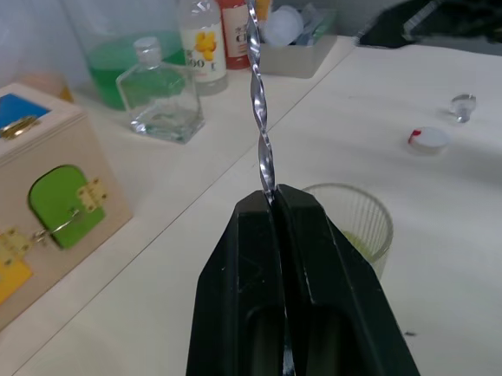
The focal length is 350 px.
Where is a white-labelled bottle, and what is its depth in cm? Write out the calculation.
Pixel: (202, 38)
Endpoints: (180, 29), (221, 24)
Span in pixels = √((221 - 180)² + (29 - 24)²) = 41 px
Physical span ≈ 5.9 cm
Distance from the camera = focal length × physical span / span in pixels = 350 × 5.9 / 41 = 50.4 cm
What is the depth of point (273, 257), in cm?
6.3
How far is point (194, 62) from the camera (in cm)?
50.4
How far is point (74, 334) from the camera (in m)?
0.270
